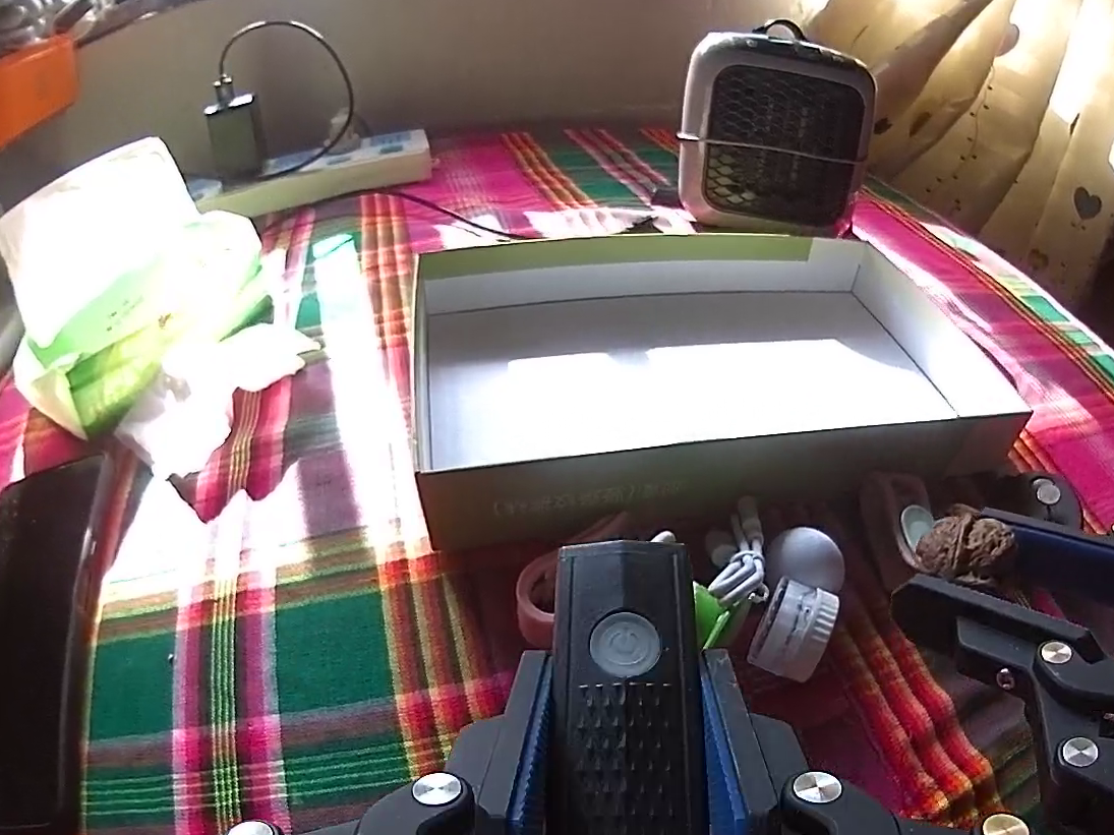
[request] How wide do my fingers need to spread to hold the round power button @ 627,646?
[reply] 13 millimetres
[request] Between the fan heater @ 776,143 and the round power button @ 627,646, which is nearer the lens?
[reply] The round power button
